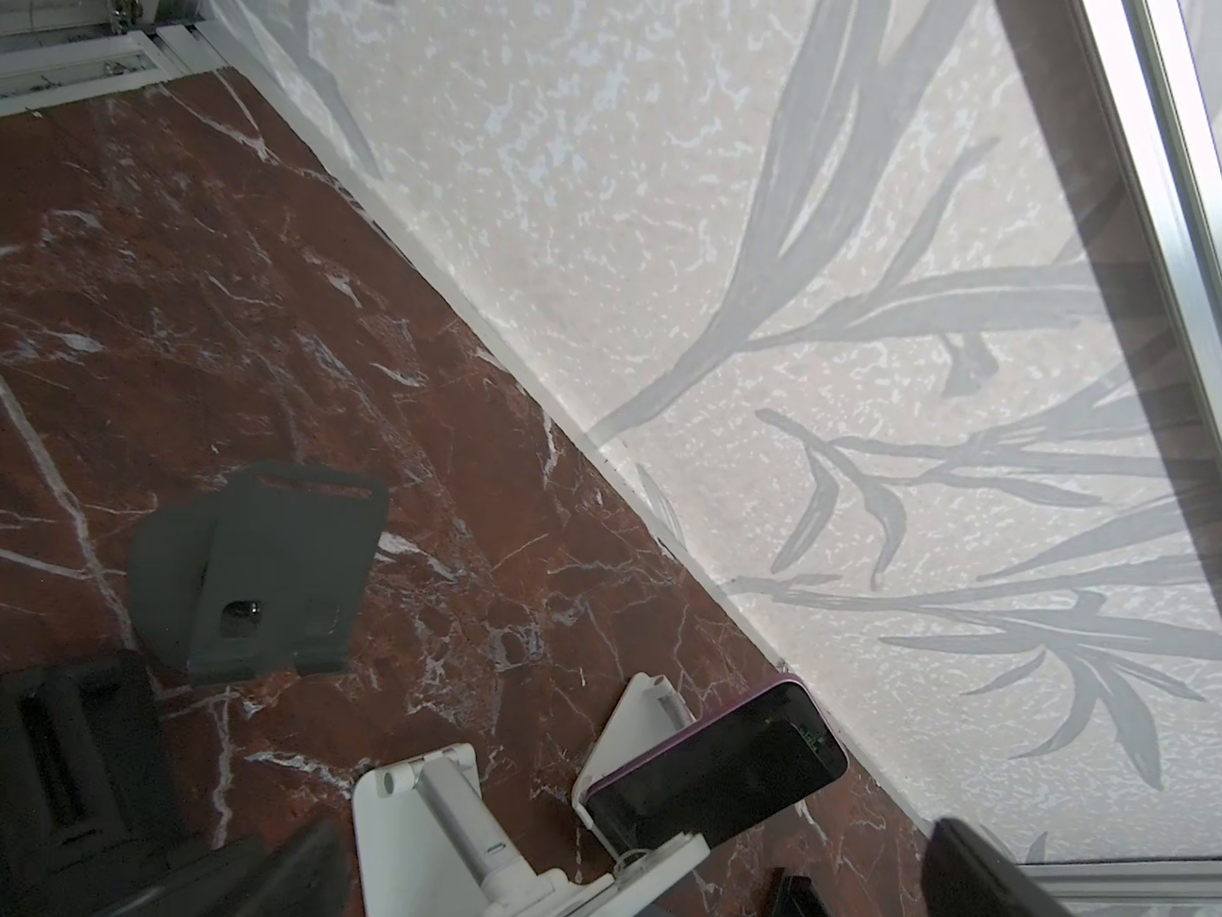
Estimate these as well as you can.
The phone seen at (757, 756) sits 33cm from the camera.
